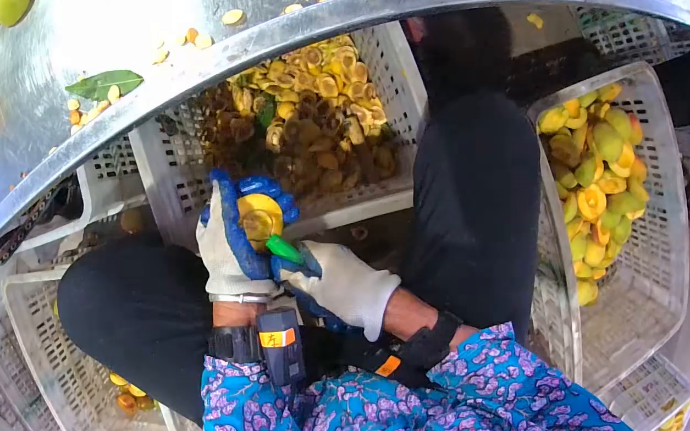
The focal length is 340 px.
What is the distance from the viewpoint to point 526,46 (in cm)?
60.9

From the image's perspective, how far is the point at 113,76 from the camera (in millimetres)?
231

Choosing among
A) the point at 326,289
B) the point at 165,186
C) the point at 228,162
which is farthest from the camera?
the point at 228,162

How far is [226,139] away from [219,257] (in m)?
0.347

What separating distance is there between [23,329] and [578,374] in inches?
42.14

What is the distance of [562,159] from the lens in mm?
488

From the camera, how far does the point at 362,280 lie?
0.968 ft

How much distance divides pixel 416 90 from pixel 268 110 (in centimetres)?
28.5

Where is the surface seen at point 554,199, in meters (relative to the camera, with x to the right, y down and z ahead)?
(0.276, -0.032, 0.384)

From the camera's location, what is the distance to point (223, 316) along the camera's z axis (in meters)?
0.291

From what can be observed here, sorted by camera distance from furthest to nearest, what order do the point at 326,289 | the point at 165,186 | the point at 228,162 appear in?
1. the point at 228,162
2. the point at 165,186
3. the point at 326,289

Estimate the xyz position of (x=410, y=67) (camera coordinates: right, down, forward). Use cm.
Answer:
(7.9, -17.0, 35.7)

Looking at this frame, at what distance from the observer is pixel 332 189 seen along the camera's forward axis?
55.1 cm

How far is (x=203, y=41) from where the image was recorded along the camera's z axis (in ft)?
0.747

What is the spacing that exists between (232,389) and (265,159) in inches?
15.21

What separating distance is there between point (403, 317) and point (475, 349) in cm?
7.2

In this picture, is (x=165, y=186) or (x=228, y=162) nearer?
(x=165, y=186)

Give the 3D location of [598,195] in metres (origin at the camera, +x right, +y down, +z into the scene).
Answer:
(0.482, -0.062, 0.507)

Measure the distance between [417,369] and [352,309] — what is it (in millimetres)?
93

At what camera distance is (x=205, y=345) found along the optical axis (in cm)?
28.3

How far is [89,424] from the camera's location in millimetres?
540
